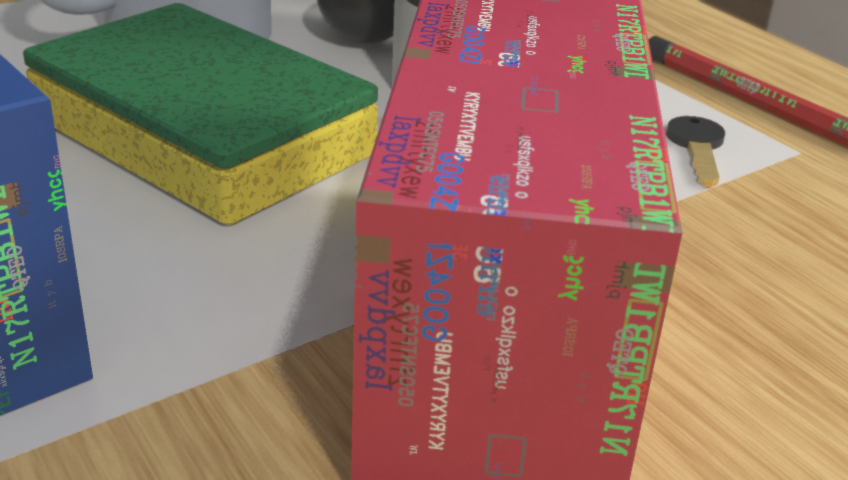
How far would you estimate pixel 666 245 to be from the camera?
19.2 cm

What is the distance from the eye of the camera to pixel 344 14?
425mm

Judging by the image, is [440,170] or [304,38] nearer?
[440,170]

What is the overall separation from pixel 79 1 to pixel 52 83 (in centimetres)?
6.2

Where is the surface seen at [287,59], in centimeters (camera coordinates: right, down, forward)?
(-4.7, -6.2, 36.5)

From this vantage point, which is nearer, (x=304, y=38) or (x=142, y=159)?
(x=142, y=159)

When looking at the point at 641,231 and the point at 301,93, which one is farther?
the point at 301,93

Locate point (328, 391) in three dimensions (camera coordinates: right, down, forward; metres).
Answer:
(-0.023, 0.037, 0.264)

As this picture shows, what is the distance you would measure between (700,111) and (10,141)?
0.882ft

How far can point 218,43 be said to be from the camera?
374 millimetres

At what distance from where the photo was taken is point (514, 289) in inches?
7.89

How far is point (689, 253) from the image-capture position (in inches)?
12.77

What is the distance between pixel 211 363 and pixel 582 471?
0.327ft

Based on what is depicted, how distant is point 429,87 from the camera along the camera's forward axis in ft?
0.768

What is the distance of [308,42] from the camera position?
1.461 ft

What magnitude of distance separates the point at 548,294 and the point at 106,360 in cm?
12.5

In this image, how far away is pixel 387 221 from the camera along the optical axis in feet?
0.641

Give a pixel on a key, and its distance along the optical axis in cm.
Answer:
[698,144], 37.8 cm
